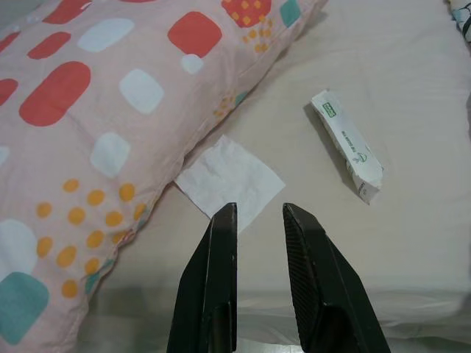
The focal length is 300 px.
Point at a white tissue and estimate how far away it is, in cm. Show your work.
Pixel: (226, 174)
Edge pixels: (201, 155), (259, 213)
Apparent size = sqrt((259 - 201)^2 + (213 - 155)^2) = 82 px
Real size ≈ 10.5 cm
Distance = focal length * real size / apparent size = 300 * 10.5 / 82 = 38.4 cm
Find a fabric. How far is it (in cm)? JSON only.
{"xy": [113, 86], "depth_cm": 29.5}
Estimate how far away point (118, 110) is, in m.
0.29
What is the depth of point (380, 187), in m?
0.35
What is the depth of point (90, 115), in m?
0.28
